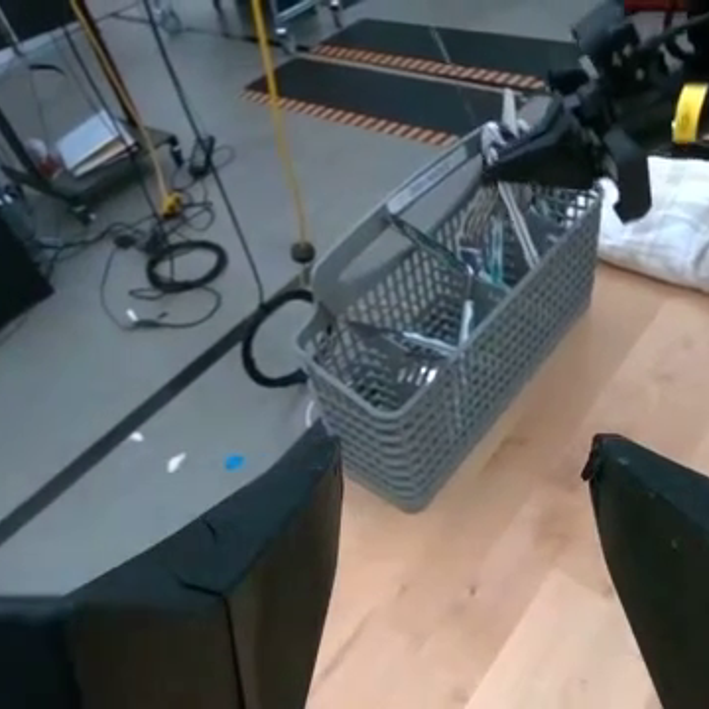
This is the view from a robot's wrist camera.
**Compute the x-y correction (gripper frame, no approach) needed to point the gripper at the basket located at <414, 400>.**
Left by 7 millimetres / down by 120 millimetres

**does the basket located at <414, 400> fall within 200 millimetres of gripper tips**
No

